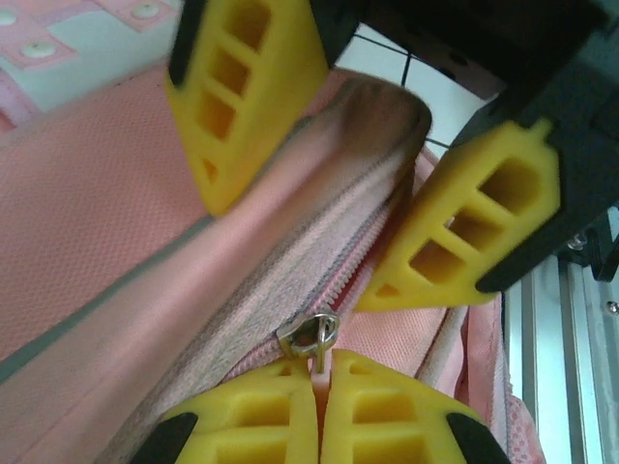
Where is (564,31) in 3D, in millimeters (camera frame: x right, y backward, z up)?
(50, -74, 40)

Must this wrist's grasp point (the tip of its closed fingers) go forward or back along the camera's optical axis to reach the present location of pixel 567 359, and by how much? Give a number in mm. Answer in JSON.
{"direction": "forward", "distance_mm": 149}

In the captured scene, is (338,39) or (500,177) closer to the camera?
(500,177)

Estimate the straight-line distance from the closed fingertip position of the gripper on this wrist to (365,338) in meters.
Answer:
0.030

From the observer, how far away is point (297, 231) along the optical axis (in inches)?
3.65

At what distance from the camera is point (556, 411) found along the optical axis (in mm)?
224

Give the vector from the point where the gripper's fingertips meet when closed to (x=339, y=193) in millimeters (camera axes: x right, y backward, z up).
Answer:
(7, -4, 44)

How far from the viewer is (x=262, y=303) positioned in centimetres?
8.2

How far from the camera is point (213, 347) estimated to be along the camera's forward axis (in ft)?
0.247

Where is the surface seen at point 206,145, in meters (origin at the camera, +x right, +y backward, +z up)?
(-0.026, -0.097, 0.023)

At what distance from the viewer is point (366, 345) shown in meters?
0.118

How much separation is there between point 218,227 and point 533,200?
0.081 metres

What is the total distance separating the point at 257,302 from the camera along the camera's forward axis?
0.268ft

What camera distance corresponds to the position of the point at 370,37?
1.189 ft

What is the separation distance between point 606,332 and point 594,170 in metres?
0.250

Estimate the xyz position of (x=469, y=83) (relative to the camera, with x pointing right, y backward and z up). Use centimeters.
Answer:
(5.1, -12.1, 4.8)

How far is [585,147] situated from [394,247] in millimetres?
44

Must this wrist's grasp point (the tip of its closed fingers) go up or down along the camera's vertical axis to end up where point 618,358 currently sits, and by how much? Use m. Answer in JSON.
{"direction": "down", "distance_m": 0.048}

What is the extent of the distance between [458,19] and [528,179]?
0.148ft

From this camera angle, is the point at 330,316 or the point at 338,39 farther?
the point at 338,39

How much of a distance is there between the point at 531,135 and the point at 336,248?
4.7 cm

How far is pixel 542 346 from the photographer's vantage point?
0.797 feet

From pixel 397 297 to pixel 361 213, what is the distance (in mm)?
24

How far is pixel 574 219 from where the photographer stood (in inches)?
3.09
